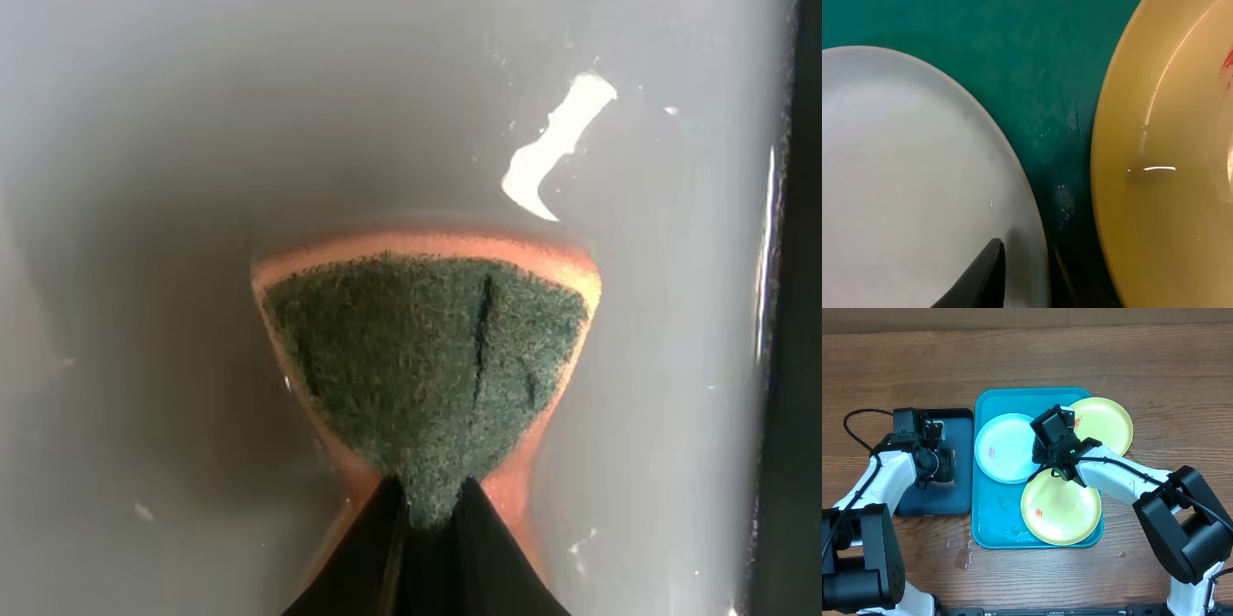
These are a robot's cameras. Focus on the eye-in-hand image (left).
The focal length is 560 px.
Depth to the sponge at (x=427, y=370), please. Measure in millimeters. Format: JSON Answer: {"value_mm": 90}
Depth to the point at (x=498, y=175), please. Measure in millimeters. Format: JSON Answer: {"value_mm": 97}
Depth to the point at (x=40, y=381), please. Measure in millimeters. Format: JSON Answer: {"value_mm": 98}
